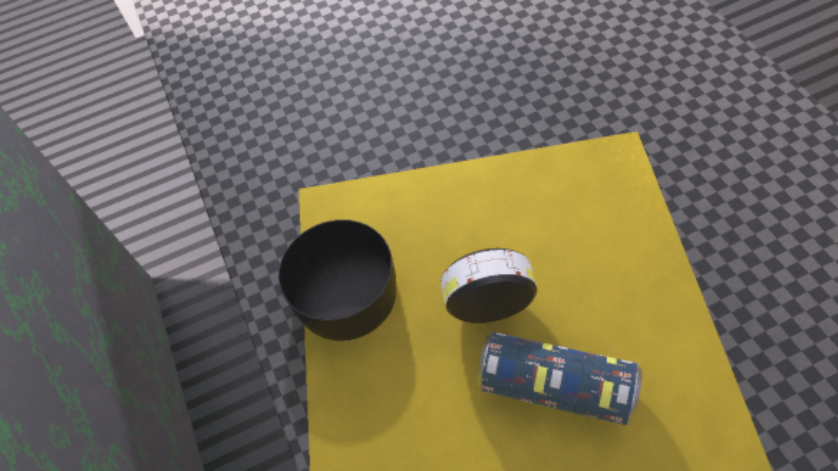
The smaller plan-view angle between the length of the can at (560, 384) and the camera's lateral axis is 16°.
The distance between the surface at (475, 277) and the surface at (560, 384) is 11.4 centimeters.
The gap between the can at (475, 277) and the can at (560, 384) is 2.4 centimeters.
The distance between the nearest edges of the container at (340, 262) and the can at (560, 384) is 10.2 centimeters.
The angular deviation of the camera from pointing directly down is 33°.
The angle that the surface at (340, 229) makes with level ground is 89°.
